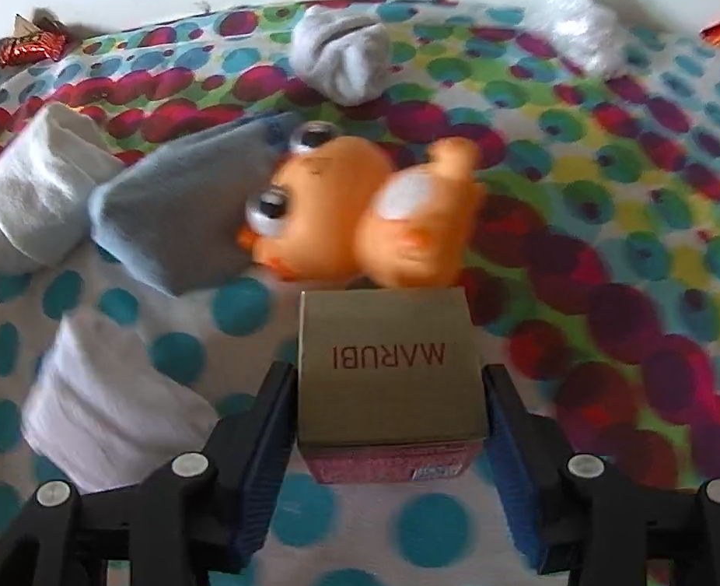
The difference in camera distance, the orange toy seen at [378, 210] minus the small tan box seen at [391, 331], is 2.3 centimeters.
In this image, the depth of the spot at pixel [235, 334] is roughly 17.1 centimeters.
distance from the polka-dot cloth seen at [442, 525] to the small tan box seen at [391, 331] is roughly 6.9 centimeters
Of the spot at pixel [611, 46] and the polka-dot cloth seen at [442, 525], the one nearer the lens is the polka-dot cloth seen at [442, 525].
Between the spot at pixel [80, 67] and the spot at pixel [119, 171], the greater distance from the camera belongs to the spot at pixel [80, 67].
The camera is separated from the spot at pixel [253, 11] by 27.2 centimeters.
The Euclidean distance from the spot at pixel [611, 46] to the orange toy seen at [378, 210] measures 18.4 centimeters.
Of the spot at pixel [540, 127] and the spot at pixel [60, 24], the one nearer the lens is the spot at pixel [540, 127].
